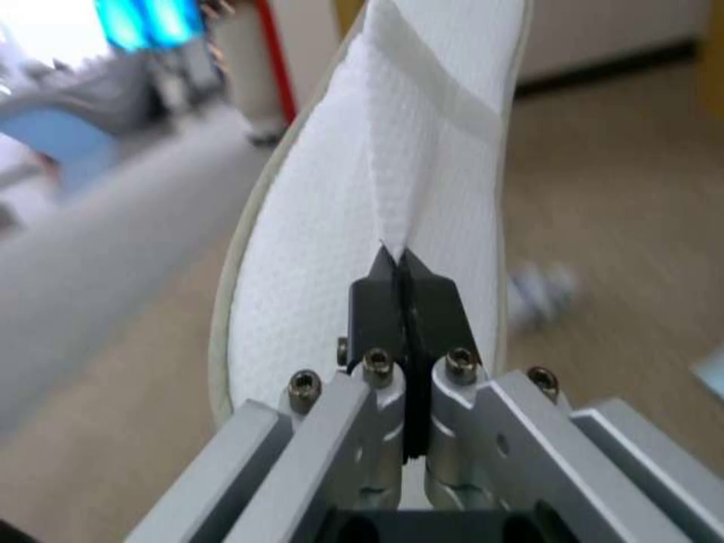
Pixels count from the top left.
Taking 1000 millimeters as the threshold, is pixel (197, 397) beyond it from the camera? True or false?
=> False.
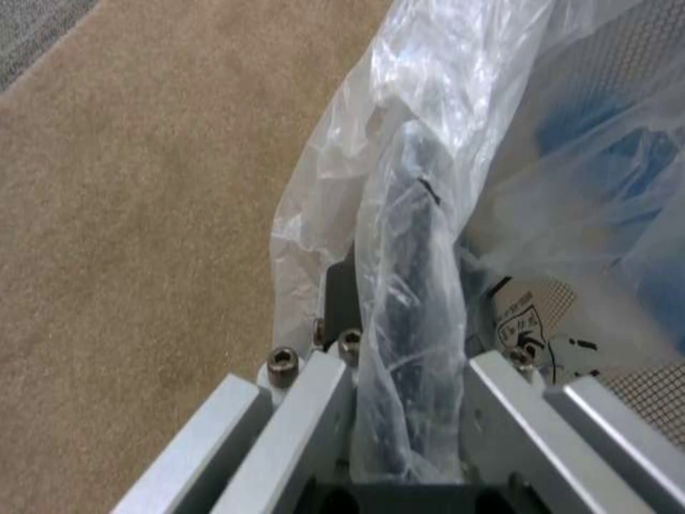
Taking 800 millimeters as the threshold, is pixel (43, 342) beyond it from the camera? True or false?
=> False.
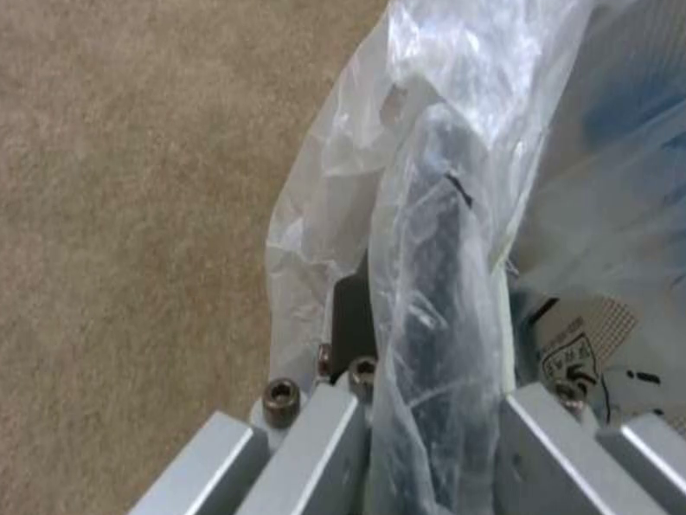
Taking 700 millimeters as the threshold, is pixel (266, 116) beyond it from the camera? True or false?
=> False.
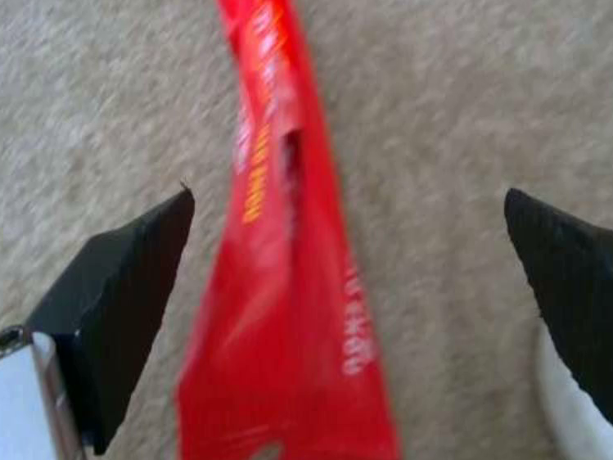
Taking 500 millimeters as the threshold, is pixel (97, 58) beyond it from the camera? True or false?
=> False.
